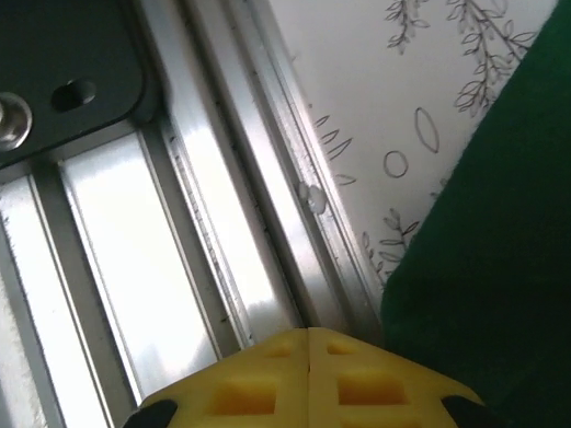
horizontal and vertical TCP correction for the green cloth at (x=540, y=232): 5.2 centimetres to the right and 2.2 centimetres up.
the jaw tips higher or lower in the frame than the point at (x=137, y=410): Higher.
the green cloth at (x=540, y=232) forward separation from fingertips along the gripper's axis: 1.2 centimetres.
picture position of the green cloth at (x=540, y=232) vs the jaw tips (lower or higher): Higher.
